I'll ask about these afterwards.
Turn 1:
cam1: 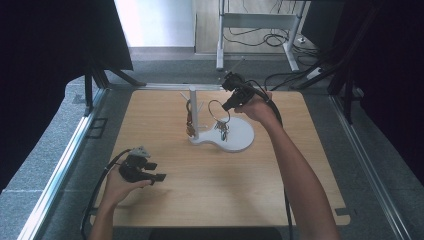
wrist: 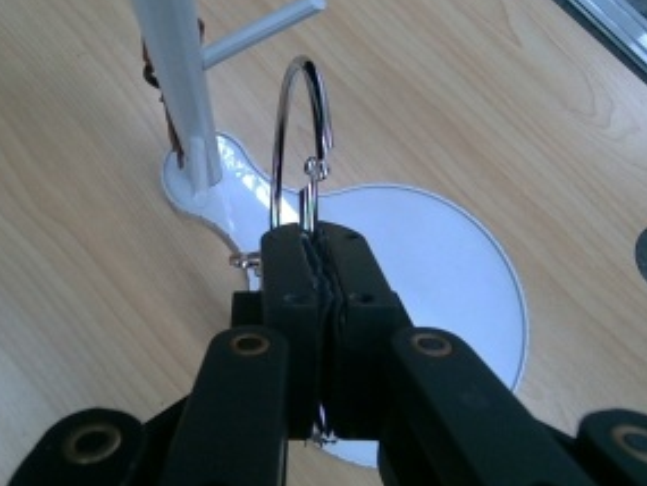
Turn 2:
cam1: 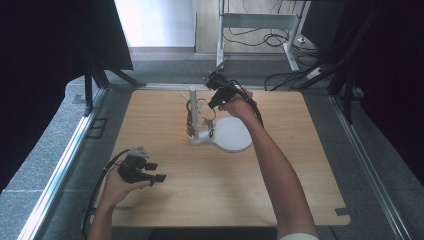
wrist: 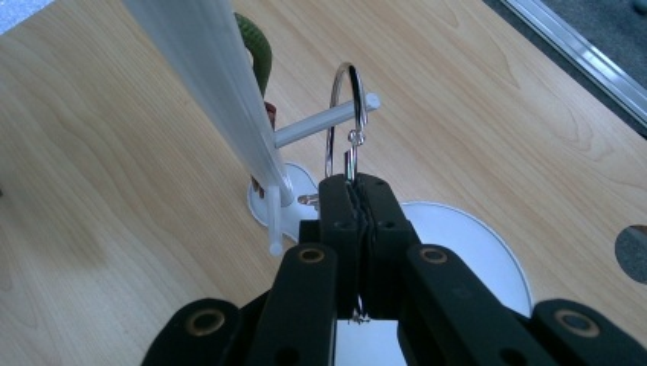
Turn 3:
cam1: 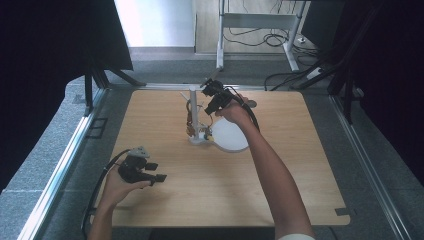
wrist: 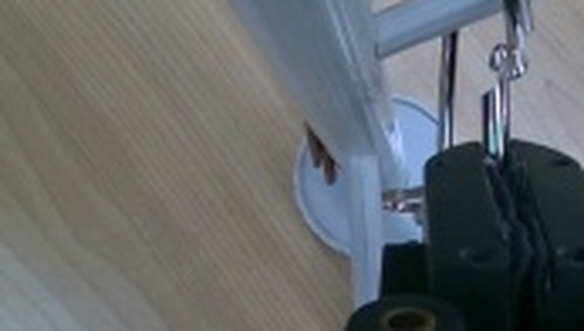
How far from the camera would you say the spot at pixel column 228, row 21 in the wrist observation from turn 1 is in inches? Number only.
13.6
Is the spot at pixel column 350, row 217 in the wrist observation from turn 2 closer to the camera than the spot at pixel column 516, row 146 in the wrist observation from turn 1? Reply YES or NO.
YES
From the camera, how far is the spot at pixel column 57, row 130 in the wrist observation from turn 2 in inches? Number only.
12.0
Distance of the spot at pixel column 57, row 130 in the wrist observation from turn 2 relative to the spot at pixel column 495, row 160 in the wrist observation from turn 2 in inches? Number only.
15.8
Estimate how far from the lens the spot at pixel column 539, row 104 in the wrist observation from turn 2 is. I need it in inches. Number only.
12.1
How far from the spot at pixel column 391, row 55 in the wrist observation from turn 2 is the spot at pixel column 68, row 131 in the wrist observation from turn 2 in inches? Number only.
12.2
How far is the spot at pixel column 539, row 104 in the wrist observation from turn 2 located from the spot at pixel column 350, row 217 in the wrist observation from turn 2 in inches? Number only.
12.0
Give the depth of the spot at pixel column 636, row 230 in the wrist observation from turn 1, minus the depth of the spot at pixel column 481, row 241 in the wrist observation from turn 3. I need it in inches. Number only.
10.4
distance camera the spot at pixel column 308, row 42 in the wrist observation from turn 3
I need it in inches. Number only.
4.2
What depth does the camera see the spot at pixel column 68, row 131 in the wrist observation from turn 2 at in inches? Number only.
11.9
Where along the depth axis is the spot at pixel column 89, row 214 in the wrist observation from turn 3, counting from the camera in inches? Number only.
11.2
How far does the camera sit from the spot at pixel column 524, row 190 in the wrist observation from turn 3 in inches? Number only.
4.0
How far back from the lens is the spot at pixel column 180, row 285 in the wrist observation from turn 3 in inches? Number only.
10.7
